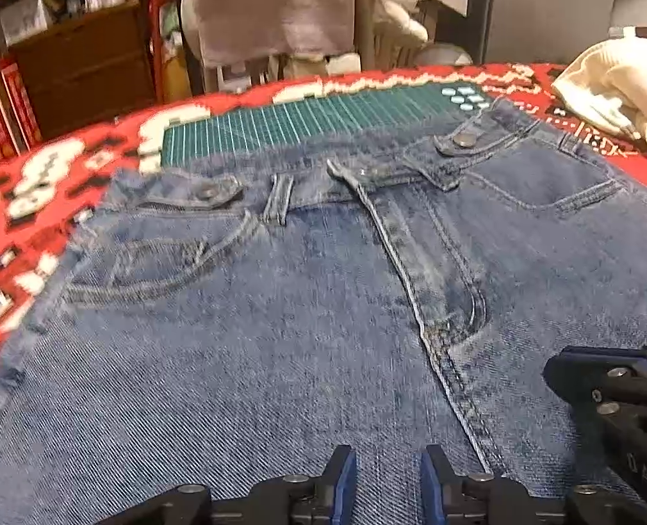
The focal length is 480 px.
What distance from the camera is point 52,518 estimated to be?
0.509 ft

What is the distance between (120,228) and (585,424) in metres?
0.279

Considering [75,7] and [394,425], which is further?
[75,7]

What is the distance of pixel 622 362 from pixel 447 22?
167.6 cm

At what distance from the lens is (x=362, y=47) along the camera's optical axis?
2.915 feet

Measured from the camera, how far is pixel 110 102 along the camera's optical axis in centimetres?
150.8

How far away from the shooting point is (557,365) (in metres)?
0.174

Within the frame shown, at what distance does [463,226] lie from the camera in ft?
0.840

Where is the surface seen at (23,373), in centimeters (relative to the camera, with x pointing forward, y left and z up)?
(21.1, 16.1, -5.0)

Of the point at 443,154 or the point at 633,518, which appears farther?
the point at 443,154

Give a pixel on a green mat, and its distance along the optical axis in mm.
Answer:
(315, 118), 398 mm

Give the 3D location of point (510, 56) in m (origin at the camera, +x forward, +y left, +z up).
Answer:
(1.477, -0.616, 0.753)

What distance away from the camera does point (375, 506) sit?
0.153m

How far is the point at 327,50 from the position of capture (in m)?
0.845

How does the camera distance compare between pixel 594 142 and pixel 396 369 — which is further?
pixel 594 142

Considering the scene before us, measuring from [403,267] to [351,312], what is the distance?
0.035m

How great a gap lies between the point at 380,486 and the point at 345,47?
0.855 meters

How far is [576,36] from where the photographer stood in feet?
4.707
